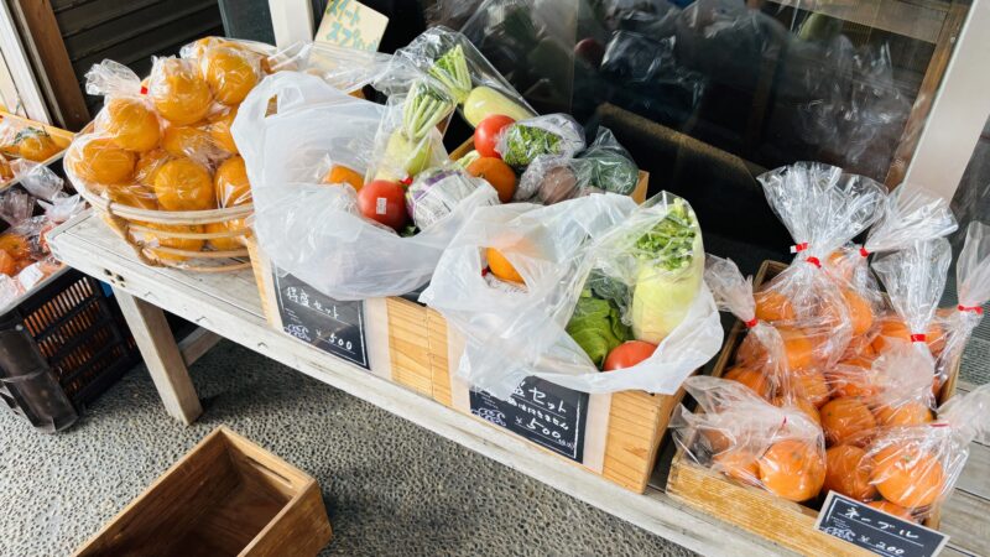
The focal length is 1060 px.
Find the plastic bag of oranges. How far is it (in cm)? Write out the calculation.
Position in the image: (816, 239)
Edges: (811, 365), (823, 165)
Span in the image = √((823 − 811)² + (365 − 165)²) = 200 px
Real span ≈ 23.4 cm
Depth = focal length × real span / span in the image = 1060 × 23.4 / 200 = 124.0 cm
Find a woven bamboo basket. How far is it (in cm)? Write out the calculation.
Position in the image: (185, 258)
Edges: (79, 193), (246, 251)
Span in the image = √((246 − 79)² + (251 − 193)²) = 177 px
Real span ≈ 23.6 cm
Depth = focal length × real span / span in the image = 1060 × 23.6 / 177 = 141.3 cm
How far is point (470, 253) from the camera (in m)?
1.108
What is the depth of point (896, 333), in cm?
122.3
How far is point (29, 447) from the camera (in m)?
1.853
